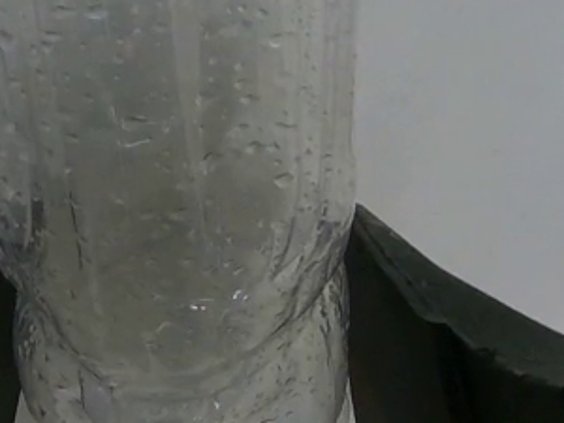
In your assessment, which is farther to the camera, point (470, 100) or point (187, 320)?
point (470, 100)

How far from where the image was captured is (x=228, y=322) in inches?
4.60

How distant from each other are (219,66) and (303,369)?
0.190 ft

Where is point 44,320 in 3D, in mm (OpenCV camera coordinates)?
(-37, 17, 114)

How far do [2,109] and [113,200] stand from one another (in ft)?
0.063

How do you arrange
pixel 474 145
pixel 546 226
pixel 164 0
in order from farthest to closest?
pixel 546 226
pixel 474 145
pixel 164 0

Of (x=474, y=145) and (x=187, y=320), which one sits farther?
(x=474, y=145)

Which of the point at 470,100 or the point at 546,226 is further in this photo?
the point at 546,226

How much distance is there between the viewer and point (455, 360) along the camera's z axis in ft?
0.261

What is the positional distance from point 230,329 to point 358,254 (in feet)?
0.083

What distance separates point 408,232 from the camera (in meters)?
0.189

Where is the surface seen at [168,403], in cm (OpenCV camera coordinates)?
(-1.9, 3.1, 12.2)

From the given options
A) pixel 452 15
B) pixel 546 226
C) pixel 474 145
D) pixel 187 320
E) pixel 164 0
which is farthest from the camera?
pixel 546 226

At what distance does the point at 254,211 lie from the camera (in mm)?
109

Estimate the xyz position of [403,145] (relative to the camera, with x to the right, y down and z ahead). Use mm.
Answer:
(28, -16, 174)

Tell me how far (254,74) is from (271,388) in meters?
0.056

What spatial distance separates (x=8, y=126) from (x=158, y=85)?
0.022m

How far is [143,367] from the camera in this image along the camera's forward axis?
0.386 ft

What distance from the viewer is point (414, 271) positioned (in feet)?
0.353

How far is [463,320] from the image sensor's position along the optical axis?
9.0cm

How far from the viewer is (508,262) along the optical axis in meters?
0.207

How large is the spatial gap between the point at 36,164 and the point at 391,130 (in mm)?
93

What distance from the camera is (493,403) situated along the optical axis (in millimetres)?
69
